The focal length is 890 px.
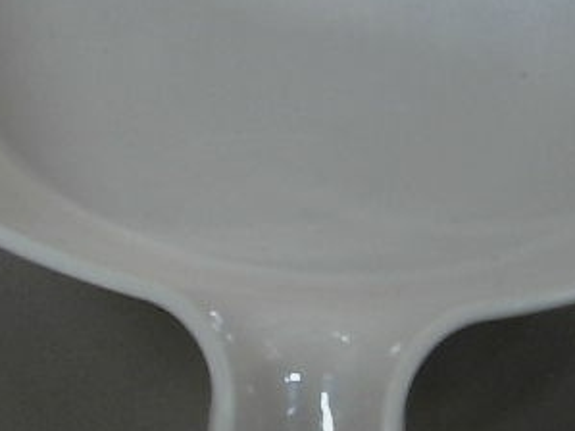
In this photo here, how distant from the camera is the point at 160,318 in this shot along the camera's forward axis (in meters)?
0.205

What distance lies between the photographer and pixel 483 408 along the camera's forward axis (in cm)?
20.1

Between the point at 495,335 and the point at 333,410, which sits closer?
the point at 333,410

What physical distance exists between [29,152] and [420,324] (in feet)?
0.326

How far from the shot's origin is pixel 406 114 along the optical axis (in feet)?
0.693

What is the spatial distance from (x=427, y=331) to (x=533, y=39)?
0.272 feet

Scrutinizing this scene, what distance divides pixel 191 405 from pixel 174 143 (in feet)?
0.198

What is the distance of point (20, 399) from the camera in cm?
20.2

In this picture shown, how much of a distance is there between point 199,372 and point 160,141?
0.054 meters

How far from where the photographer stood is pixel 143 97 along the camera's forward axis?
8.35 inches

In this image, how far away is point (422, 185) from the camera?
0.208 meters

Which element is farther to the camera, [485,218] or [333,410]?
[485,218]

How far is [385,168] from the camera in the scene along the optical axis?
8.24 inches

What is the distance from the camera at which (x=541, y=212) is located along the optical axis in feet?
0.680

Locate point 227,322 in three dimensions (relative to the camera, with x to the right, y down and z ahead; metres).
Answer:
(-0.012, 0.021, 0.176)

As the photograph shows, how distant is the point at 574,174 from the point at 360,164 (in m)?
0.050

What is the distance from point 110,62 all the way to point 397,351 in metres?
0.098

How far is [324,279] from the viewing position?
0.201 m

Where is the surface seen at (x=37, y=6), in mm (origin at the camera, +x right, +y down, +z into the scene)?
(-60, -50, 216)

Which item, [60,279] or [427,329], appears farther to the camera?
[60,279]

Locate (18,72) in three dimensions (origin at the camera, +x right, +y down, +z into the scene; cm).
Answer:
(-6.4, -3.4, 21.3)
